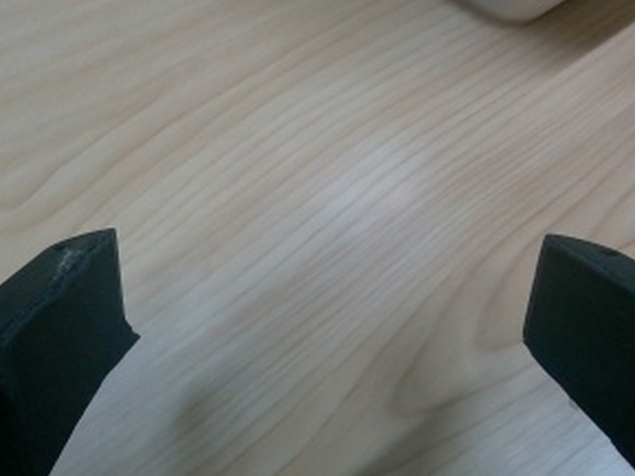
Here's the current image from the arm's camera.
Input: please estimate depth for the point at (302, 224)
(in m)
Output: That's 0.143 m.
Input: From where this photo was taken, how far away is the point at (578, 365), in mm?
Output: The point at (578, 365) sits about 75 mm away.
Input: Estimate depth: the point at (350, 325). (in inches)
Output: I'd say 5.0 in.
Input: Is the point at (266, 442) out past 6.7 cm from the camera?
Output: Yes.
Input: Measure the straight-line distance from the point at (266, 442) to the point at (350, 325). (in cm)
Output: Around 3.6 cm, point to point.
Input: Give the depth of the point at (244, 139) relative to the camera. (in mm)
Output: About 160 mm from the camera.
